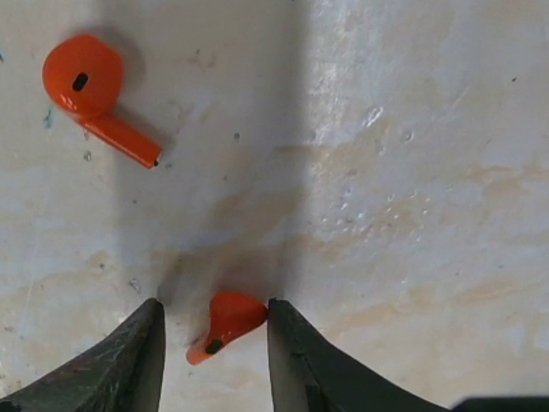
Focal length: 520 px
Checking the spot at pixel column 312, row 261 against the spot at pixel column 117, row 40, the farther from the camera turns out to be the spot at pixel column 312, row 261.
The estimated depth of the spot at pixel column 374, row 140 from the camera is 12.6 centimetres.
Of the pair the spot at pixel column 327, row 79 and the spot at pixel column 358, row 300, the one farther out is the spot at pixel column 358, row 300.
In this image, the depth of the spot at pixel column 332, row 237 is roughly 14.0 centimetres.
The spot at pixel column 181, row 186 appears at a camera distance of 12.7 centimetres.
